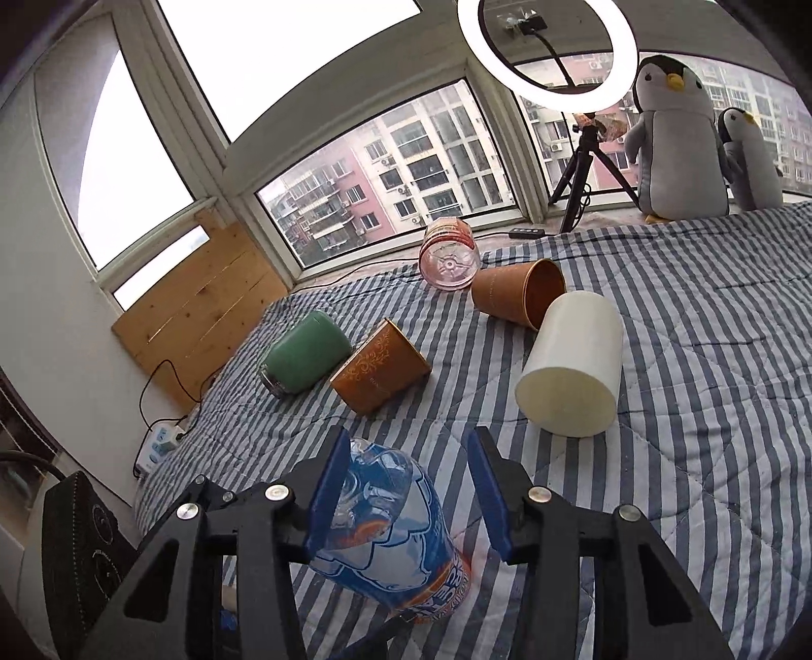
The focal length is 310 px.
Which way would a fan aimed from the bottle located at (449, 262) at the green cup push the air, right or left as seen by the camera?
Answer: left
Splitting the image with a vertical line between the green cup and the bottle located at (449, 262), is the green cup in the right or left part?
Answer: left
